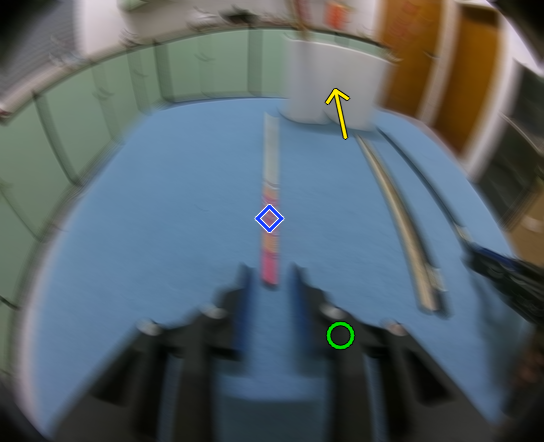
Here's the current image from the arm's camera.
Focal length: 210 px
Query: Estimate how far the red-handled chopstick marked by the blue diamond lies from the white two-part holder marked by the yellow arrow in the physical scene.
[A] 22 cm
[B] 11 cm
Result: A
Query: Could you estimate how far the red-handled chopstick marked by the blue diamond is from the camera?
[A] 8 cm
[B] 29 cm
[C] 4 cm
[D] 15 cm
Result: D
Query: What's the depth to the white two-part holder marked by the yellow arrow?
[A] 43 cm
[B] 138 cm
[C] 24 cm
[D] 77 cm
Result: C
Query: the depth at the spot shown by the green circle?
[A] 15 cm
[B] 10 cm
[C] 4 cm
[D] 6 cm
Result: D
